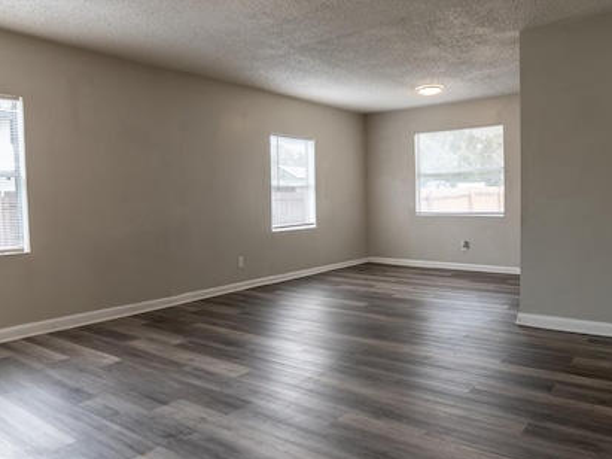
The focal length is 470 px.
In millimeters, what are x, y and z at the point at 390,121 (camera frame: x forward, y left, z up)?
(7944, -1468, 1856)

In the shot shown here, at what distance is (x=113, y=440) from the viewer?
2.42 meters

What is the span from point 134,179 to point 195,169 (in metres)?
0.80

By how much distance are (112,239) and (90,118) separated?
3.95 ft

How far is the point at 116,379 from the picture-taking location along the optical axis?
321cm

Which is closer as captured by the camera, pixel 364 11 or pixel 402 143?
pixel 364 11

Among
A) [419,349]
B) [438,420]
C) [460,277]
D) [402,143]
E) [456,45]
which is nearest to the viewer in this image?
[438,420]

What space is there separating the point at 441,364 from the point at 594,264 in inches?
65.2

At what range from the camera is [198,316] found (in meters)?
4.84

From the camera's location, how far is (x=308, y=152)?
7293 millimetres

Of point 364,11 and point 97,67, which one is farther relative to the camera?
point 97,67

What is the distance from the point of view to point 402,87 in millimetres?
6112

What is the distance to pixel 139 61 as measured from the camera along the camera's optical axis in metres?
5.01

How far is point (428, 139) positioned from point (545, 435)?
19.5ft

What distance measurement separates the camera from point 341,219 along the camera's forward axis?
7.86m

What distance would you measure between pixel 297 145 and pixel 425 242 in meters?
2.63

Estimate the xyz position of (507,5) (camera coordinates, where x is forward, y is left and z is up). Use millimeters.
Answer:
(3426, -1527, 1700)

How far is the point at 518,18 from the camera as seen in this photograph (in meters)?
3.69

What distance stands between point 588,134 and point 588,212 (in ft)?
2.09

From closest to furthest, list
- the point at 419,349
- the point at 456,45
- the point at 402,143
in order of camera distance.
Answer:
the point at 419,349
the point at 456,45
the point at 402,143

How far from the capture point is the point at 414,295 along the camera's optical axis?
5477mm

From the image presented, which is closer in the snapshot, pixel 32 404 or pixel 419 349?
pixel 32 404

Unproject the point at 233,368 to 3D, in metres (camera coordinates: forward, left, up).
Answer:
(3.34, 0.50, -0.96)
